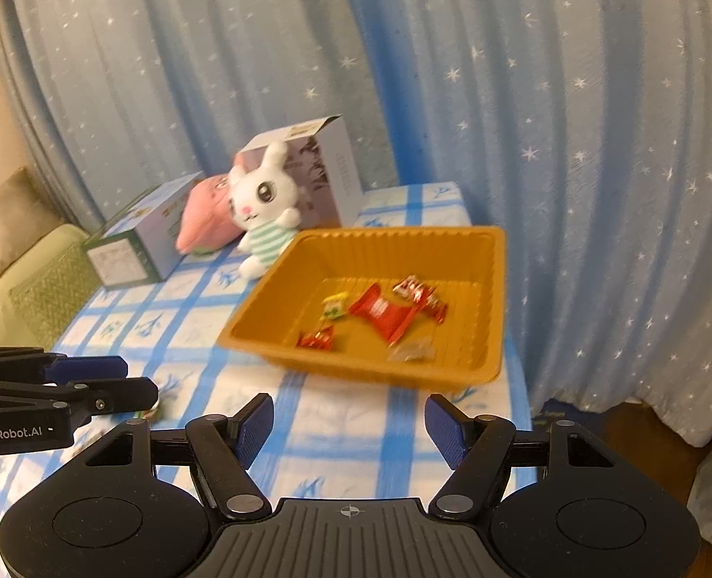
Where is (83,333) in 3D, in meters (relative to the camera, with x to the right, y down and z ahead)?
(-0.546, 0.078, 0.566)

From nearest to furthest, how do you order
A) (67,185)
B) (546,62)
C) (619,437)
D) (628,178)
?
(546,62) → (628,178) → (619,437) → (67,185)

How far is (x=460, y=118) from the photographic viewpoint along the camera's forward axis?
0.603m

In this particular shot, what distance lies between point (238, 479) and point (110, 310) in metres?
0.720

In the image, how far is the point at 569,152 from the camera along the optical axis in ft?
1.658

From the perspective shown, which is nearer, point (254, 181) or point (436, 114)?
point (254, 181)

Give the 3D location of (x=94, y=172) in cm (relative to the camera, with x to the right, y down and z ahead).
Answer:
(-103.4, -48.9, 110.2)

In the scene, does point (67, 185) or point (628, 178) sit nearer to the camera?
point (628, 178)

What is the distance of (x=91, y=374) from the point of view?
17.9 centimetres

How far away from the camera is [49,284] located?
3.310ft

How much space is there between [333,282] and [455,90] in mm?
423

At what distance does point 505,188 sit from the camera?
628 millimetres

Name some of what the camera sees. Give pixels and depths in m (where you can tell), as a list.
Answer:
- clear wrapped candy (412, 351)
- white bunny plush (261, 208): 0.485 m
- grey box (327, 175): 0.519 m
- green-white box (140, 237): 0.572 m
- red-white wrapped snack (417, 290): 0.413 m
- pink plush (205, 219): 0.597 m

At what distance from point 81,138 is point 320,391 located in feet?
4.622

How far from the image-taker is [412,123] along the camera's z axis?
2.158 feet

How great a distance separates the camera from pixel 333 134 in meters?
0.538

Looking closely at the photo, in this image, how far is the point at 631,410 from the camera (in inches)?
35.42

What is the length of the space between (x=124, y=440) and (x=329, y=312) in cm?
36.0
